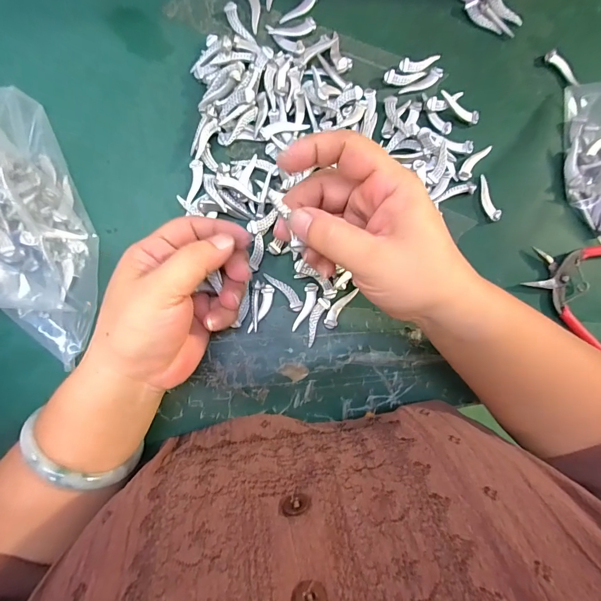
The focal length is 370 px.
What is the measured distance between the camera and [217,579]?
0.149 meters

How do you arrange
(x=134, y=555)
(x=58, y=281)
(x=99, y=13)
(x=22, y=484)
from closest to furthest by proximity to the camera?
(x=134, y=555) < (x=22, y=484) < (x=58, y=281) < (x=99, y=13)

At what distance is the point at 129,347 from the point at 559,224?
0.338m

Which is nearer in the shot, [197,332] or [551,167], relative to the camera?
[197,332]

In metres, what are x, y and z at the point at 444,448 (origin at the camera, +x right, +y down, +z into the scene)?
(0.079, 0.081, 0.203)

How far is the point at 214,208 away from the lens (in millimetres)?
279

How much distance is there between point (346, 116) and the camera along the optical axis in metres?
0.296

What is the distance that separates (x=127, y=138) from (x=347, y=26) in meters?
0.204

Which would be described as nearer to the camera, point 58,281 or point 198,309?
point 198,309

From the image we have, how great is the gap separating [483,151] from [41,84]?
35.7 centimetres

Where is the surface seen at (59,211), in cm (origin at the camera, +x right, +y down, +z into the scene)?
(-17.7, -6.6, 27.1)

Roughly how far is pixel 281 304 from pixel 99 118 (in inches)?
8.03

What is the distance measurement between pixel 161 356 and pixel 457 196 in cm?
25.6

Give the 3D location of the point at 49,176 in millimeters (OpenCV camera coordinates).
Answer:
(-190, -94, 279)

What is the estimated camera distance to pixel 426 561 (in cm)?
15.7

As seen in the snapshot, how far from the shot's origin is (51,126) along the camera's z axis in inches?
11.20

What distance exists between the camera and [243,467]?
198mm

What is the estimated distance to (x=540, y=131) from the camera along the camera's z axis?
0.313 m

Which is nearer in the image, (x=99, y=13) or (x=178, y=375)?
(x=178, y=375)

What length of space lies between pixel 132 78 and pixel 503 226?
12.78 inches

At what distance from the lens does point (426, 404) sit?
0.257 m

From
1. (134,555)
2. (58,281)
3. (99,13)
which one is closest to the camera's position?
(134,555)

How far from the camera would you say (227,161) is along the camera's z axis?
0.967ft
